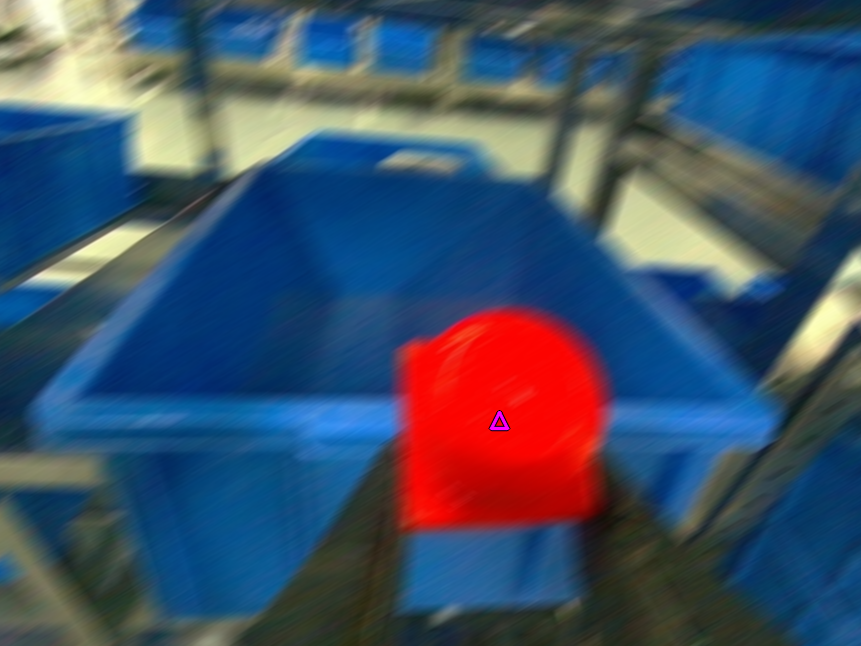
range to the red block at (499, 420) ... 72 millimetres
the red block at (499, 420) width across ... 29 millimetres
